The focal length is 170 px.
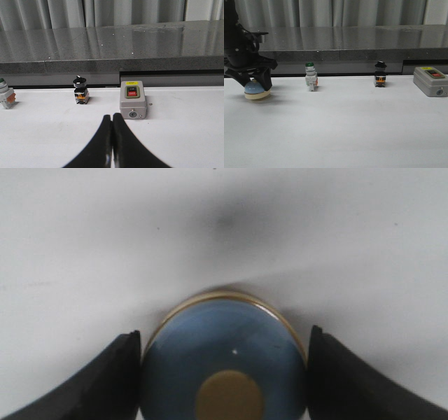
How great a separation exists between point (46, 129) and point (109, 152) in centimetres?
35.4

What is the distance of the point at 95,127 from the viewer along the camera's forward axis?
0.381 metres

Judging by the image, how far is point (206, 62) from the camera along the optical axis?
458 mm

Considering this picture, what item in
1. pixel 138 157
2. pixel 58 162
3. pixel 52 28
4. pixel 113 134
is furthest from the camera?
pixel 52 28

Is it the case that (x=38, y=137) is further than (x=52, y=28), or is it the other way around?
(x=52, y=28)

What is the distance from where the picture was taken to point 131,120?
1.282ft

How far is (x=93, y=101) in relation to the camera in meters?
0.474

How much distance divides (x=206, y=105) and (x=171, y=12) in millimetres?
774

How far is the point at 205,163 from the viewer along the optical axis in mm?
282

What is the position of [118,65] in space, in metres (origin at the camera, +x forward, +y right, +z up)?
(0.495, 0.023, 0.042)

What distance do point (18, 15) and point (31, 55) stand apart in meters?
0.725

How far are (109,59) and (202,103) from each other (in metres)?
0.264

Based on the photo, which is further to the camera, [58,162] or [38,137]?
[38,137]

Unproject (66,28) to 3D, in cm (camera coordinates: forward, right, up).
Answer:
(108.7, -27.7, 32.5)

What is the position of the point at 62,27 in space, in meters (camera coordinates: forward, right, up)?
(1.127, -0.315, 0.341)

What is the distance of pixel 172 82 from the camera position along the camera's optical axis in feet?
1.693

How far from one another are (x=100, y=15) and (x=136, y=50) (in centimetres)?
59.5

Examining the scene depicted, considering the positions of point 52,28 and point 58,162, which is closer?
point 58,162

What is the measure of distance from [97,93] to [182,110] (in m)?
0.236

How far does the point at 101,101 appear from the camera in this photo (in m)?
0.471

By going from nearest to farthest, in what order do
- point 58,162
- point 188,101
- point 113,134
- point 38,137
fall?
point 113,134, point 58,162, point 38,137, point 188,101

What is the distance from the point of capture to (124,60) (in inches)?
19.13

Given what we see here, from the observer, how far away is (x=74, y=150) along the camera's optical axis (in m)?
0.329
